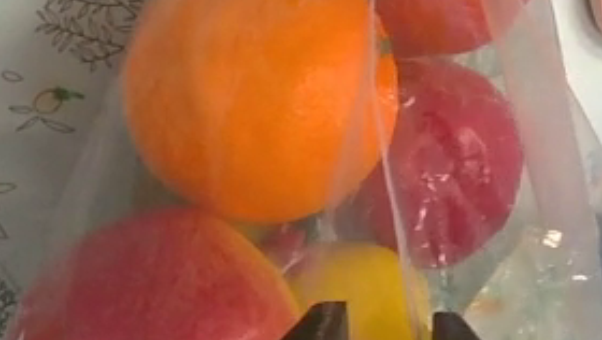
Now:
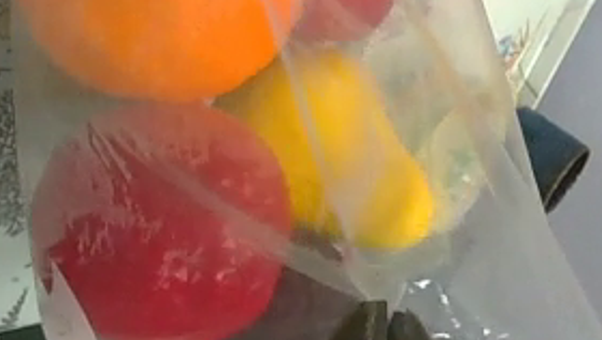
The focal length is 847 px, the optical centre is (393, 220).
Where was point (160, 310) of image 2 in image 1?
out of view
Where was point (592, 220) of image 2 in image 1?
out of view
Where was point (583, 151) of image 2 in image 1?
out of view
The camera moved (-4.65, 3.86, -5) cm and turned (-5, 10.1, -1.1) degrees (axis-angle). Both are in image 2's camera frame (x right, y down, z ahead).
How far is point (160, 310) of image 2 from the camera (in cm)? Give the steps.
In image 1: out of view, so can't triangulate
Depth by eye ≈ 20.5 cm
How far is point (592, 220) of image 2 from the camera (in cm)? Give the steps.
In image 1: out of view, so can't triangulate
Depth by eye ≈ 79.5 cm
